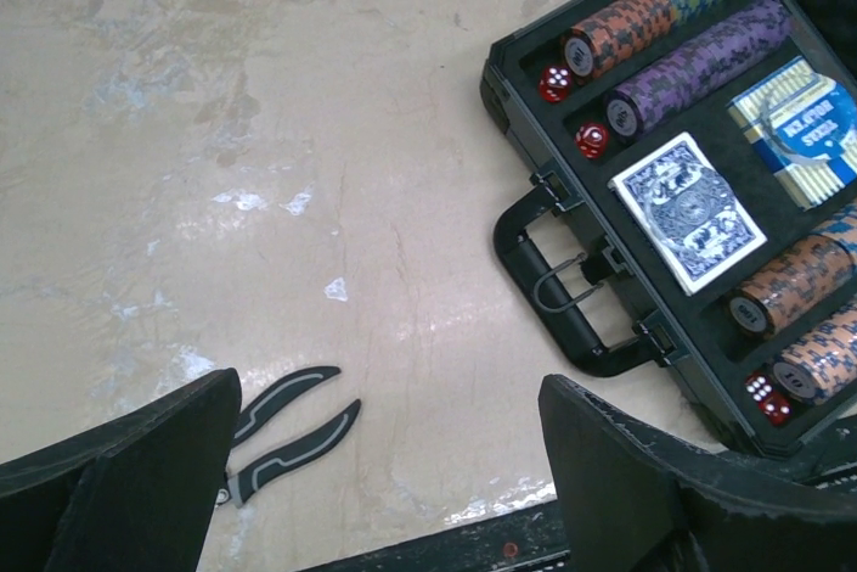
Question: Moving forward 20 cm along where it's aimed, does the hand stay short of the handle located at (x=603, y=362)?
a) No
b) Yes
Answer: a

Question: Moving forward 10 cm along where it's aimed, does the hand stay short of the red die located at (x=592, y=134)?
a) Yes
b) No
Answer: a

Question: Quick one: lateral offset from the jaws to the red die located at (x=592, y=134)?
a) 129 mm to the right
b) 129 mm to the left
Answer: a

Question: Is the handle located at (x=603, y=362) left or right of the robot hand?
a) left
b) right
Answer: b

